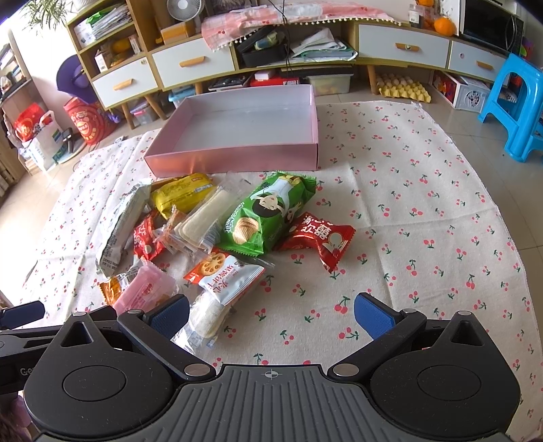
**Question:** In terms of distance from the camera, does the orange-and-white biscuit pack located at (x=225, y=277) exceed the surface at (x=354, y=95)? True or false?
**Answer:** False.

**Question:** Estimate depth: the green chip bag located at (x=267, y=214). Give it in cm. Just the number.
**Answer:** 24.5

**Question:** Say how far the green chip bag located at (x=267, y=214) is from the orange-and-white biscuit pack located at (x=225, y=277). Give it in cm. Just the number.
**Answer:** 7.3

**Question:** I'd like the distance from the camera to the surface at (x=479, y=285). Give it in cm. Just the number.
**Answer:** 20.3

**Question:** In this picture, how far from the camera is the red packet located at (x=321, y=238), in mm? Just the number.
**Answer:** 233

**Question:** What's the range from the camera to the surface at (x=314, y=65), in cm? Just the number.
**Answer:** 92.9

